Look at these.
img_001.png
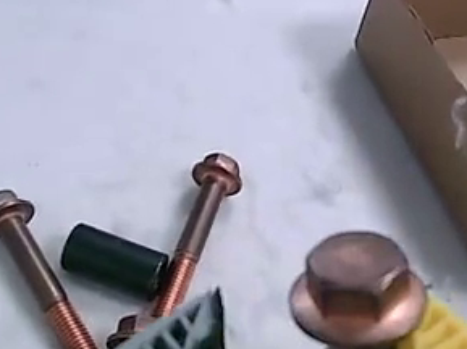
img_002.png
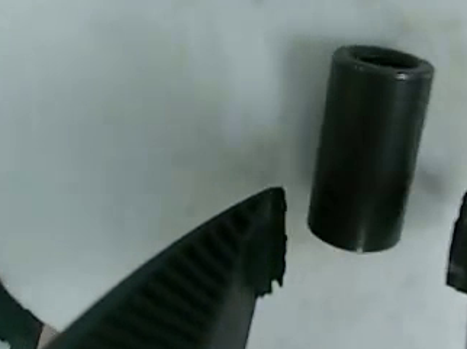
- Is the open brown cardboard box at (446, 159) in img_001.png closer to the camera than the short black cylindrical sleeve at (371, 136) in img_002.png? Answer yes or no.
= No.
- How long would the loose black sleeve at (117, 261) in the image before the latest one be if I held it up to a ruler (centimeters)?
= 3.6
